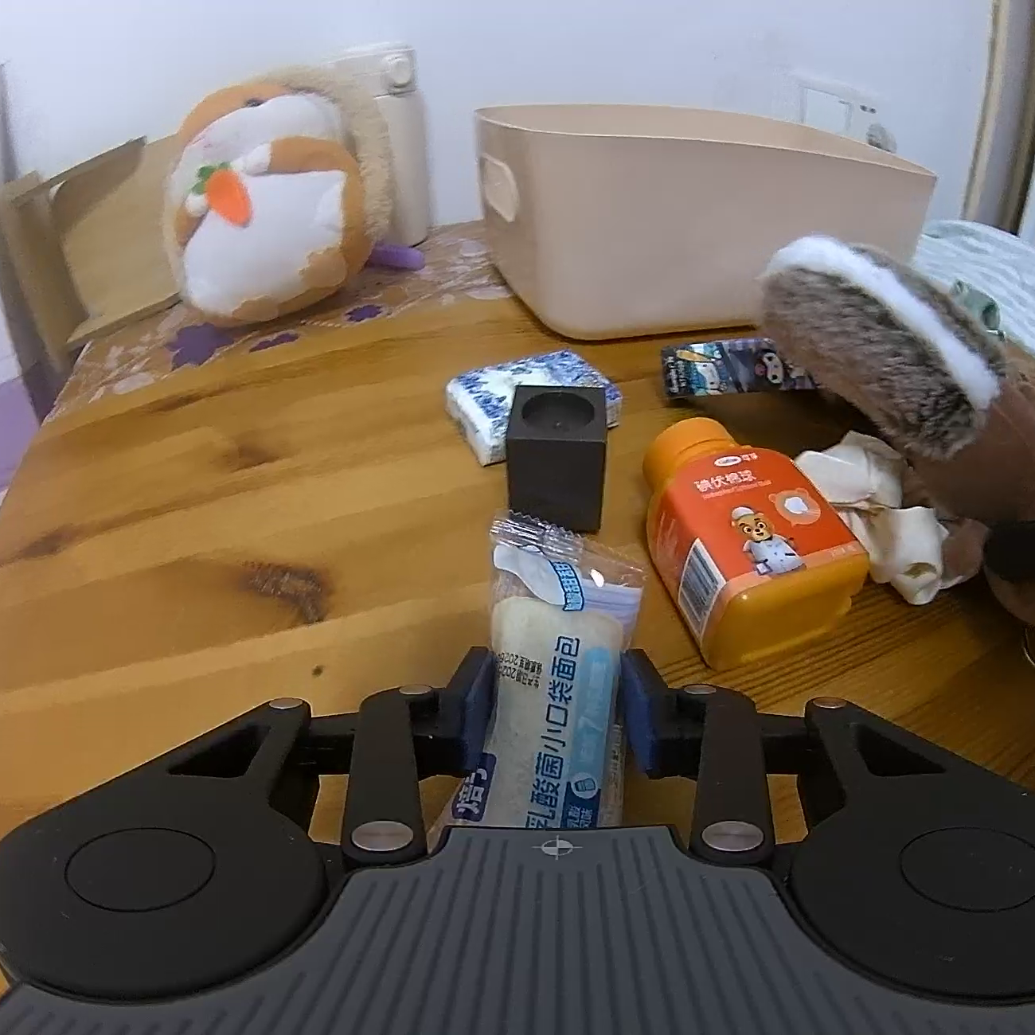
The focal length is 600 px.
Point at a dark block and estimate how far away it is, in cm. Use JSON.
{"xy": [557, 432], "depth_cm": 18.7}
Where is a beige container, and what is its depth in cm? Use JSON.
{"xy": [623, 217], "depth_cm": 25.7}
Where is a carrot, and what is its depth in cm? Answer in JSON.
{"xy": [225, 192], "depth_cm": 26.9}
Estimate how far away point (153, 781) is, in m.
0.061
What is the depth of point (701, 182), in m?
0.249
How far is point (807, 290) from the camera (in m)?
0.170
